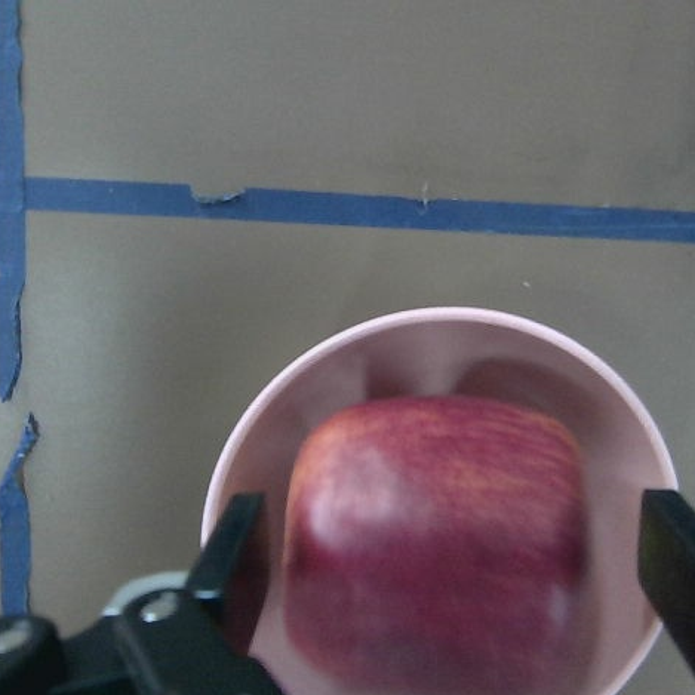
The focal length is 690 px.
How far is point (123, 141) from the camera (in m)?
0.204
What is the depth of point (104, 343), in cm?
21.2
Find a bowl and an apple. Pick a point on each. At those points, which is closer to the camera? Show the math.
Bowl: at (440, 348), depth ≈ 21.6 cm
Apple: at (434, 517), depth ≈ 17.1 cm
Depths: 17.1 < 21.6
Closer to the camera: apple
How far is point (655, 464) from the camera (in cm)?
18.4
